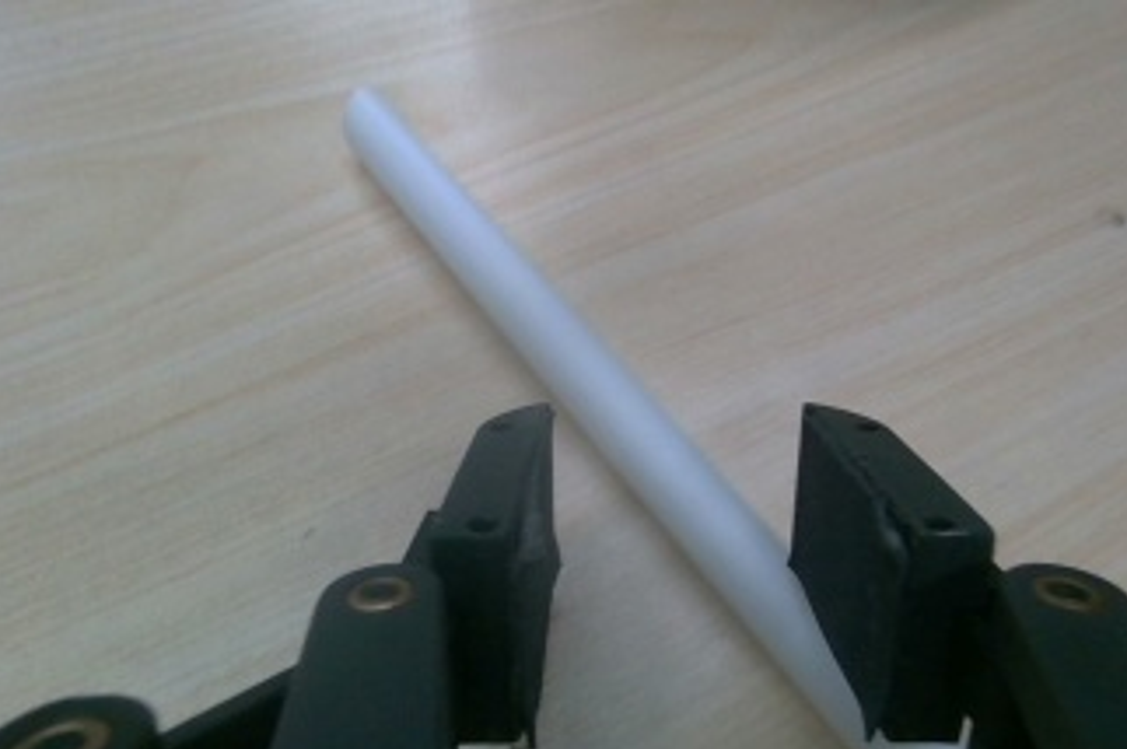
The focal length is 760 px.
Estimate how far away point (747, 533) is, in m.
0.120
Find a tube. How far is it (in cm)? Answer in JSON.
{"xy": [561, 330], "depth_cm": 13.8}
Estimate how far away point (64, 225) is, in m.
0.155
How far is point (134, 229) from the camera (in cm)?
15.6
